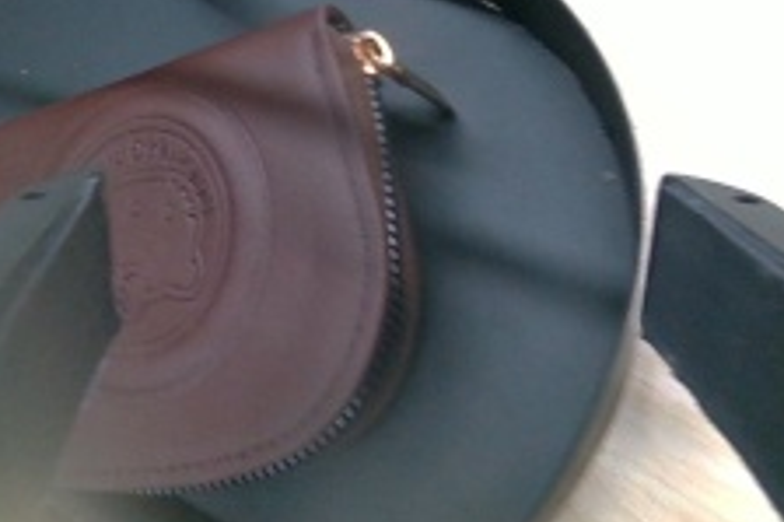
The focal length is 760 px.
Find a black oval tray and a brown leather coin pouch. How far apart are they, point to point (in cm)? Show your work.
Black oval tray: at (575, 82), depth ≈ 16.2 cm
Brown leather coin pouch: at (236, 261), depth ≈ 14.3 cm
Gap across the image ≈ 7.9 cm
Depth gap = 16.2 - 14.3 = 1.9 cm
Straight-line distance = √(gap across the image² + depth gap²) = √(7.9² + 1.9²) = 8.1 cm
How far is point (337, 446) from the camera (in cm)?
15.5
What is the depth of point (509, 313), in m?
0.151
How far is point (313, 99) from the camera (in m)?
0.142
